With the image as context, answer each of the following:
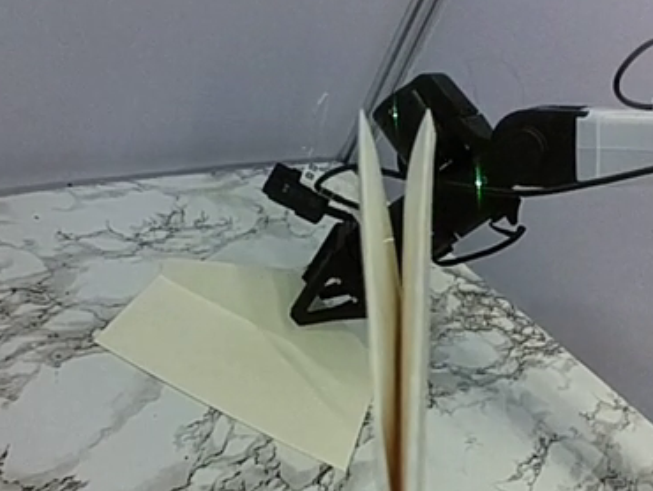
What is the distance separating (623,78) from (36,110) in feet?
2.174

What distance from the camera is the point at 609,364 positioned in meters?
0.706

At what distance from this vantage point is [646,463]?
547 millimetres

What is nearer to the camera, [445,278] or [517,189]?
[517,189]

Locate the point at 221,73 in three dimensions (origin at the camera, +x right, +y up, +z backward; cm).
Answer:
(-12.5, 20.0, -67.2)

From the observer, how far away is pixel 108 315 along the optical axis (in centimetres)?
47.3

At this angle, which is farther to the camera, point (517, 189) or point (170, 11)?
point (170, 11)

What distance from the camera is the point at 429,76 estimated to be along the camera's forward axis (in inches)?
17.95

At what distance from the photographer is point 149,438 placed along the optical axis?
390 millimetres

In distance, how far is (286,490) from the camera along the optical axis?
1.299 feet

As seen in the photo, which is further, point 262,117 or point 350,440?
point 262,117

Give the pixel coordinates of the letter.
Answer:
(399, 352)

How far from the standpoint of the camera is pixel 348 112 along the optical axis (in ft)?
2.871

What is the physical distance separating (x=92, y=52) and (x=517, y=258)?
0.589 m

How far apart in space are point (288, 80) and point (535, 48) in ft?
1.071

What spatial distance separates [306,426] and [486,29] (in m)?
0.590

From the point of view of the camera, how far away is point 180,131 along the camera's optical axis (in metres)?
0.685

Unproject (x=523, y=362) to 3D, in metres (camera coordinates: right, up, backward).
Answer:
(0.217, -0.131, -0.627)
